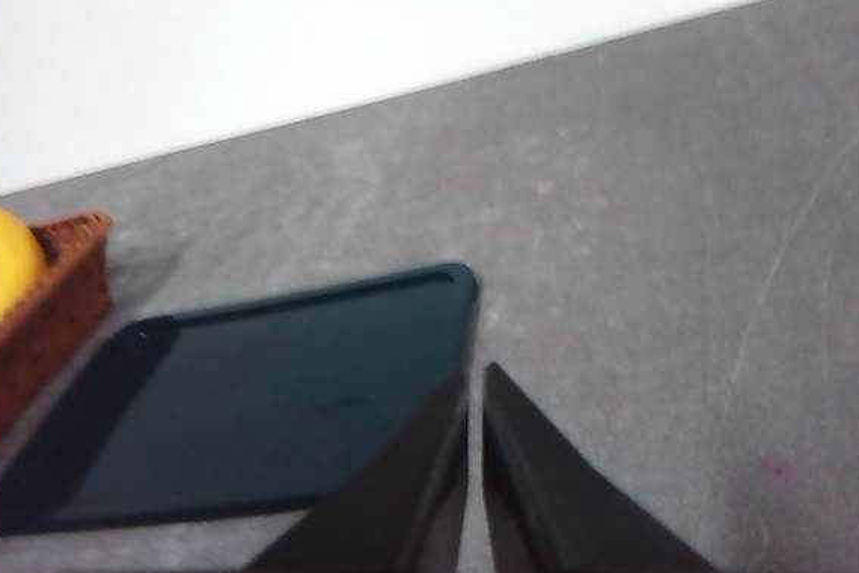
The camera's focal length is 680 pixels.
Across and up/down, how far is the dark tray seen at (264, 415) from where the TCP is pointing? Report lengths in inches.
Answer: left 4.4 inches / down 6.1 inches
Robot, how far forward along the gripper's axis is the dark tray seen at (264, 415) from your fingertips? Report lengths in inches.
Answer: around 7.9 inches
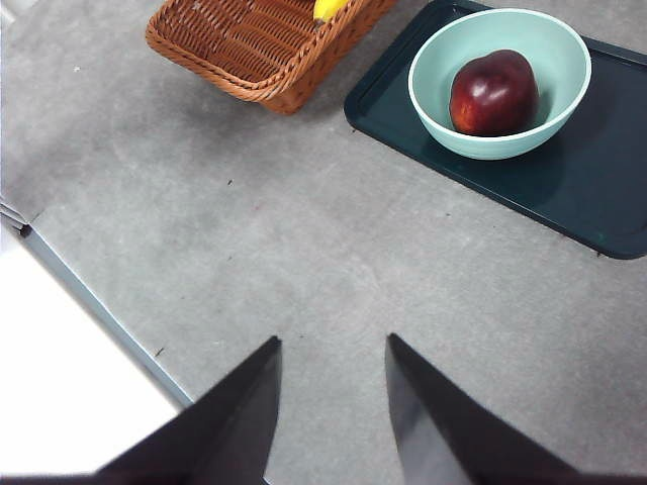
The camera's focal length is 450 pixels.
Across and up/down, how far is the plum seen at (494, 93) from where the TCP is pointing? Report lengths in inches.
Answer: right 4.4 inches / up 2.1 inches
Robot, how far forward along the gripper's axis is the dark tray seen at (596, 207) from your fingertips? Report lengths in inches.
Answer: around 7.8 inches
